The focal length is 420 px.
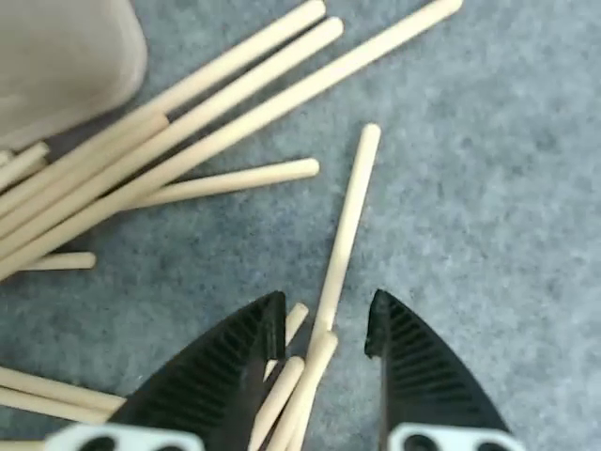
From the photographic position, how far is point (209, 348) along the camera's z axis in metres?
0.103

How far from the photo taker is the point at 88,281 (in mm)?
147

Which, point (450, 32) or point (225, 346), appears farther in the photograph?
point (450, 32)

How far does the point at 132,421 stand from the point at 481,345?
0.102 metres

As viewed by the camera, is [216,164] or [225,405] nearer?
[225,405]

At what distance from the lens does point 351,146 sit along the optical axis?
133 mm

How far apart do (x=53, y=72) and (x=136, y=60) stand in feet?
0.094

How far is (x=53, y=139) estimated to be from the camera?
14.1cm

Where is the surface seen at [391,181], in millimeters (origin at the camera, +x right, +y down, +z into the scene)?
(25, -14, 132)

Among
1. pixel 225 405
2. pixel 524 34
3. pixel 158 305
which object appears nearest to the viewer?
pixel 225 405

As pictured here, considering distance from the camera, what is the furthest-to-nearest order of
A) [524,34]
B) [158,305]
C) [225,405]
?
1. [158,305]
2. [524,34]
3. [225,405]

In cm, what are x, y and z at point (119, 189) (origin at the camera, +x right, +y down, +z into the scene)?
(-6.2, -1.2, 13.7)

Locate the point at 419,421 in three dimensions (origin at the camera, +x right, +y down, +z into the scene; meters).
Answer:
(0.020, 0.037, 0.080)

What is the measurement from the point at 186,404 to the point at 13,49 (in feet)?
0.284

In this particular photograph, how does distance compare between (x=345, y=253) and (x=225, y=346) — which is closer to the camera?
(x=225, y=346)

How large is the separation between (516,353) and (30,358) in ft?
0.545

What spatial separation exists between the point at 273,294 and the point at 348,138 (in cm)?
5.4

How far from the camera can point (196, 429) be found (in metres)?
0.079

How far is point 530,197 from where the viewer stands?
0.419 feet

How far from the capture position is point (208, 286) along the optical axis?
0.467ft

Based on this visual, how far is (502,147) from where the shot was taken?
12.8 centimetres

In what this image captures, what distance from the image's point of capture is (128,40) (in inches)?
5.14

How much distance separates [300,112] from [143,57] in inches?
2.07
